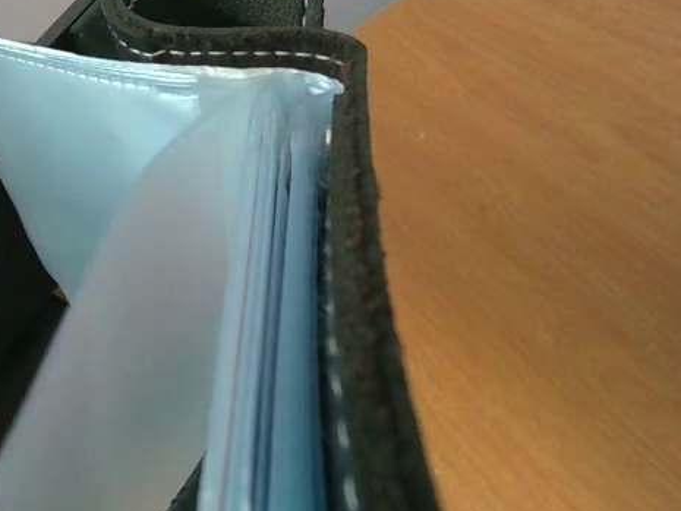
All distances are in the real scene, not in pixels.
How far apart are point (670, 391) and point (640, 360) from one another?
0.025 m

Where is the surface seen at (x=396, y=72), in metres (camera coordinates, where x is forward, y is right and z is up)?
(0.637, 0.061, 0.203)

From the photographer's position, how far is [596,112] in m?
0.535

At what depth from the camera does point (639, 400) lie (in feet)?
1.314

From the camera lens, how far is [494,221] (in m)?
0.503

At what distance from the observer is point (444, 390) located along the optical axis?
43.8cm

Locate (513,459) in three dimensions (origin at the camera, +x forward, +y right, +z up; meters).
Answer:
(0.401, 0.115, -0.136)

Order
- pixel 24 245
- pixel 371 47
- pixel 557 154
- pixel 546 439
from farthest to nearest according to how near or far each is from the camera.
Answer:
pixel 371 47, pixel 557 154, pixel 546 439, pixel 24 245

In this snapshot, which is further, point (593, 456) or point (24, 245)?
point (593, 456)

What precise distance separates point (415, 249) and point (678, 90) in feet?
0.892

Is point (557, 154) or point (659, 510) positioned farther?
point (557, 154)

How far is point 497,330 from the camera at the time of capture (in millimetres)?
451

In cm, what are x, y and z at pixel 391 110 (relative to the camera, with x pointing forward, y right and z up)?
(60.7, 5.3, 15.3)

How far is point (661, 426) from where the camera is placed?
0.390 meters

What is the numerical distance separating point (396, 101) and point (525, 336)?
290 millimetres

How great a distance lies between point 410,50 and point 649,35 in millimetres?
233

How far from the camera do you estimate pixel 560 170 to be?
1.681ft

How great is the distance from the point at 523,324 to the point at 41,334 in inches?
14.59

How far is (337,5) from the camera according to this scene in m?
0.755

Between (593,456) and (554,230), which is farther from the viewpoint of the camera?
(554,230)

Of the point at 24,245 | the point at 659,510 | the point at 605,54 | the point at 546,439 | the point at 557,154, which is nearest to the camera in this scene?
the point at 24,245

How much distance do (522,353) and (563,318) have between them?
0.134ft

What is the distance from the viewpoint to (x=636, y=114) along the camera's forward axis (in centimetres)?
52.2
